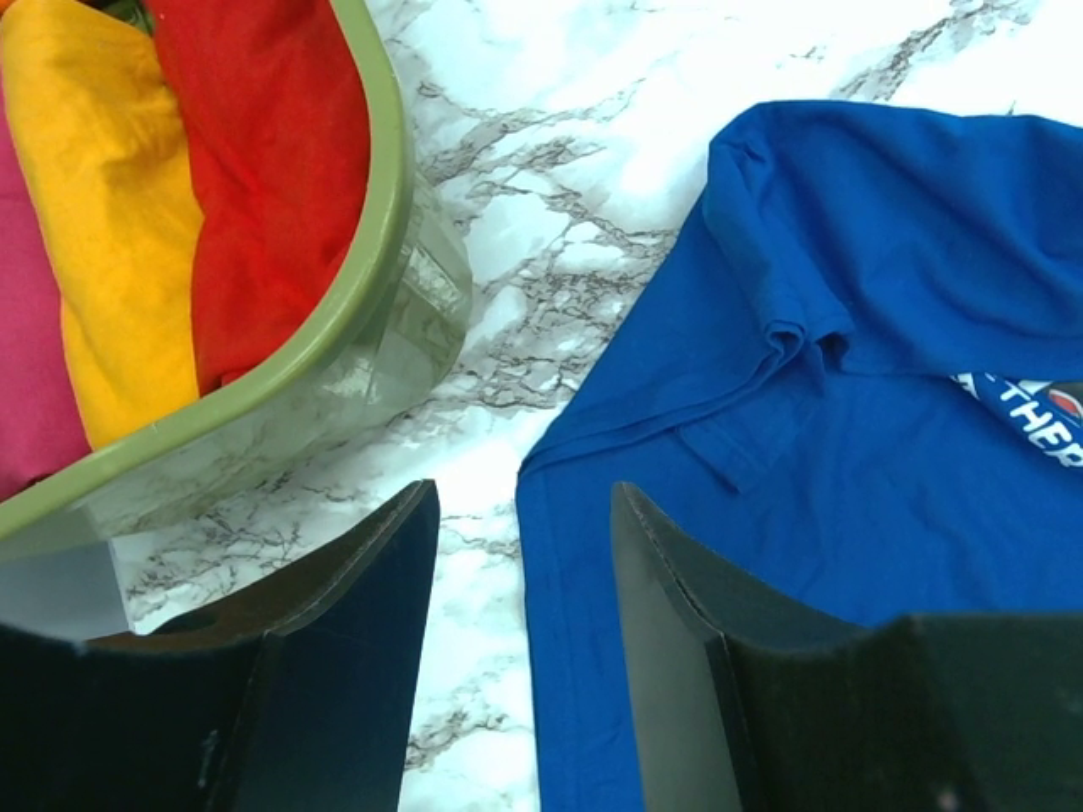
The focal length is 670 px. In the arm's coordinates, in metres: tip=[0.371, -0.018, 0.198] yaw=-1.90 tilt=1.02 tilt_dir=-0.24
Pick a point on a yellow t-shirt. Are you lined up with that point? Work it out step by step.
Yellow t-shirt: pixel (102, 220)
Where the gripper would land if lowered straight down: (588, 501)
Gap right in the picture ~ -0.189 m
Gap up in the picture ~ 0.114 m
Picture right, in the arm's axes = (cos(yaw), sin(yaw)) = (cos(-1.90), sin(-1.90)) = (-0.323, -0.946)
Picture up, in the arm's axes = (-sin(yaw), cos(yaw)) = (0.946, -0.323)
Move = gap right * picture right + gap up * picture up = -0.189 * (-0.323, -0.946) + 0.114 * (0.946, -0.323) = (0.169, 0.142) m
New position = tip + move = (0.371, -0.018) + (0.169, 0.142) = (0.540, 0.124) m
Length of the move = sqrt(0.169**2 + 0.142**2) = 0.221 m
Lined up (within 0.02 m)? 0.221 >= 0.02, so no
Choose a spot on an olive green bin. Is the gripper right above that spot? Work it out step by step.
Olive green bin: pixel (379, 254)
Where the gripper would land if lowered straight down: (588, 501)
Gap right in the picture ~ -0.039 m
Gap up in the picture ~ 0.064 m
Picture right, in the arm's axes = (cos(yaw), sin(yaw)) = (cos(-1.90), sin(-1.90)) = (-0.323, -0.946)
Picture up, in the arm's axes = (-sin(yaw), cos(yaw)) = (0.946, -0.323)
Move = gap right * picture right + gap up * picture up = -0.039 * (-0.323, -0.946) + 0.064 * (0.946, -0.323) = (0.073, 0.016) m
New position = tip + move = (0.371, -0.018) + (0.073, 0.016) = (0.444, -0.002) m
Length of the move = sqrt(0.073**2 + 0.016**2) = 0.075 m
Lined up (within 0.02 m)? 0.075 >= 0.02, so no
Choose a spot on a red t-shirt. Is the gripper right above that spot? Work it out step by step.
Red t-shirt: pixel (271, 168)
Where the gripper would land if lowered straight down: (588, 501)
Gap right in the picture ~ -0.122 m
Gap up in the picture ~ 0.137 m
Picture right, in the arm's axes = (cos(yaw), sin(yaw)) = (cos(-1.90), sin(-1.90)) = (-0.323, -0.946)
Picture up, in the arm's axes = (-sin(yaw), cos(yaw)) = (0.946, -0.323)
Move = gap right * picture right + gap up * picture up = -0.122 * (-0.323, -0.946) + 0.137 * (0.946, -0.323) = (0.169, 0.071) m
New position = tip + move = (0.371, -0.018) + (0.169, 0.071) = (0.540, 0.053) m
Length of the move = sqrt(0.169**2 + 0.071**2) = 0.183 m
Lined up (within 0.02 m)? 0.183 >= 0.02, so no
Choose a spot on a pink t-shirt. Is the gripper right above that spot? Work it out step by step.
Pink t-shirt: pixel (27, 373)
Where the gripper would land if lowered straight down: (588, 501)
Gap right in the picture ~ -0.229 m
Gap up in the picture ~ 0.055 m
Picture right, in the arm's axes = (cos(yaw), sin(yaw)) = (cos(-1.90), sin(-1.90)) = (-0.323, -0.946)
Picture up, in the arm's axes = (-sin(yaw), cos(yaw)) = (0.946, -0.323)
Move = gap right * picture right + gap up * picture up = -0.229 * (-0.323, -0.946) + 0.055 * (0.946, -0.323) = (0.126, 0.199) m
New position = tip + move = (0.371, -0.018) + (0.126, 0.199) = (0.497, 0.181) m
Length of the move = sqrt(0.126**2 + 0.199**2) = 0.236 m
Lined up (within 0.02 m)? 0.236 >= 0.02, so no
